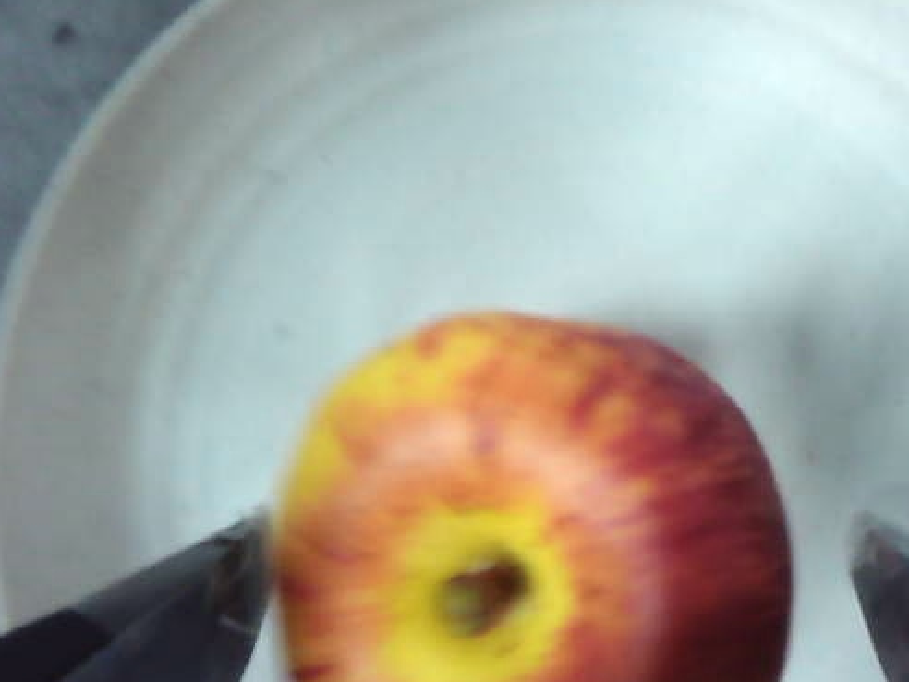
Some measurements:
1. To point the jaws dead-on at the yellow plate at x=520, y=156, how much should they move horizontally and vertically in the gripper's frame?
0.4 inches left, then 2.1 inches up
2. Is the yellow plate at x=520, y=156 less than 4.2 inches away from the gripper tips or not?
yes
